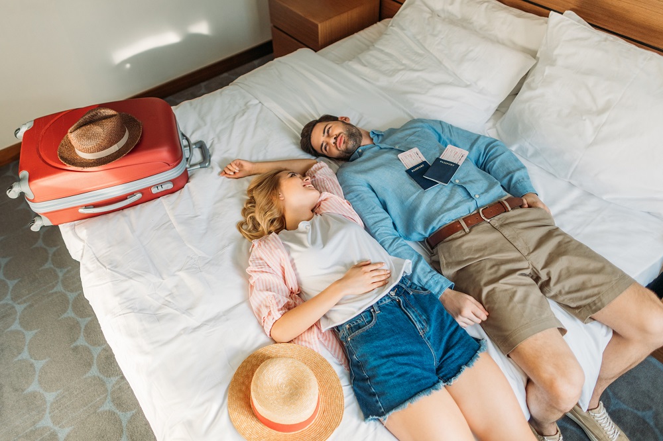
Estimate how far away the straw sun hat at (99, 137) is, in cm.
166.2
